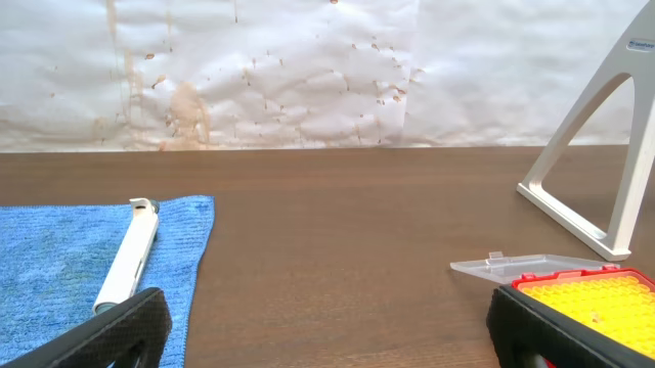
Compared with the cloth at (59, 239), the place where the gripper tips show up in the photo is lower.
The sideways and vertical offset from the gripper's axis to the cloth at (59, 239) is 30.3 cm to the left and 14.2 cm down.
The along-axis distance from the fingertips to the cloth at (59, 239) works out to 20.9 cm.
